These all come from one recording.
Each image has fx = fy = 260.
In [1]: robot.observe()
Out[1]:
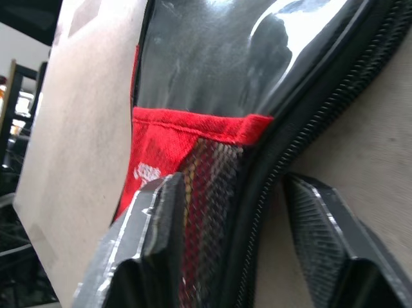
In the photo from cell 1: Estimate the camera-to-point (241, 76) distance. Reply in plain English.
It's roughly 9.9 centimeters from the lens.

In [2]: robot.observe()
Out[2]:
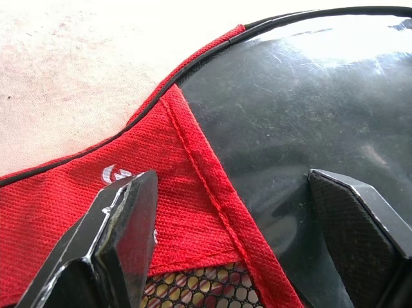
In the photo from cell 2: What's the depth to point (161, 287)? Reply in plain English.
I'd estimate 9.0 centimeters.

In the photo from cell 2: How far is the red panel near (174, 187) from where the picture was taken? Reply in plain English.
Approximately 10.4 centimeters.

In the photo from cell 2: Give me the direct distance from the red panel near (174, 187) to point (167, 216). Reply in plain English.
About 1.2 centimeters apart.

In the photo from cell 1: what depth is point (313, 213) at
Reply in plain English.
Around 7.1 centimeters.

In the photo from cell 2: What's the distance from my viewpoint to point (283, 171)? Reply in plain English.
It's roughly 10.4 centimeters from the lens.

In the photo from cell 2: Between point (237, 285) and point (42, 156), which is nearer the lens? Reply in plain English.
That would be point (237, 285).

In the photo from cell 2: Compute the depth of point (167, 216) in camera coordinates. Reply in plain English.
Looks like 10.0 centimeters.

